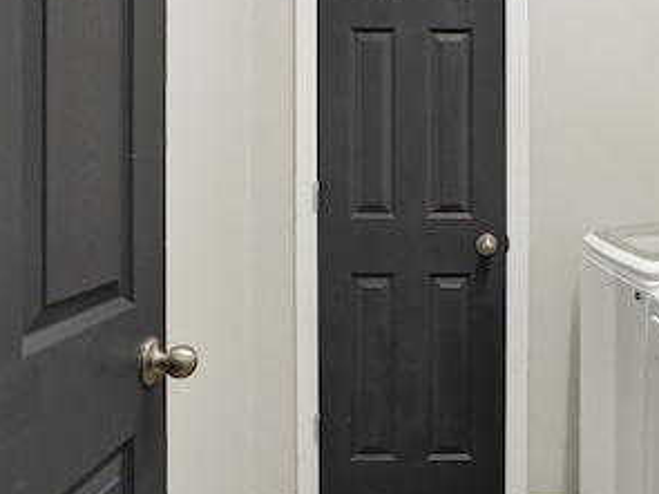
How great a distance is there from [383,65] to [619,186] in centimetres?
87

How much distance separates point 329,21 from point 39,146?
1.65m

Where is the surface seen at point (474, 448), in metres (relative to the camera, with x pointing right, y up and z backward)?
(0.48, -0.65, -2.36)

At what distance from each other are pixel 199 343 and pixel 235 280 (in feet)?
1.15

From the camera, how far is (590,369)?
1973 mm

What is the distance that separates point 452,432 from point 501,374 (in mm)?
245

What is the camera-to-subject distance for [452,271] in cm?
230

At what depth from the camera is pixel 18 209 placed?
709 mm

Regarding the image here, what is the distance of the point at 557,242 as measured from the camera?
225cm

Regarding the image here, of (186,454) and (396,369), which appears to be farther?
(396,369)

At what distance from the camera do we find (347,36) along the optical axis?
7.37ft

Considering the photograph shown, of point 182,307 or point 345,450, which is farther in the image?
point 345,450

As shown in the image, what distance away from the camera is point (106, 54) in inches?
34.4

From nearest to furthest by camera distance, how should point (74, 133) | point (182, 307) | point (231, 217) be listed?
point (74, 133), point (182, 307), point (231, 217)

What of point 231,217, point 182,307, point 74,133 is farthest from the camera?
point 231,217

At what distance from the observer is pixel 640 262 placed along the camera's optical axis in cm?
152

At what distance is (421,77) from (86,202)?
61.7 inches

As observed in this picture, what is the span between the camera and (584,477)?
6.87ft

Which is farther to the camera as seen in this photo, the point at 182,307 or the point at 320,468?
the point at 320,468

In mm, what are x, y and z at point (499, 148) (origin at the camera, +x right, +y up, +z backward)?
(551, 317, -2226)

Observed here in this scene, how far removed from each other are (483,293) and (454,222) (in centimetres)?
25

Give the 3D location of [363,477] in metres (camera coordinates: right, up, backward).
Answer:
(0.13, -0.73, -2.42)

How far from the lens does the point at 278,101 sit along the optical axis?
2321 mm
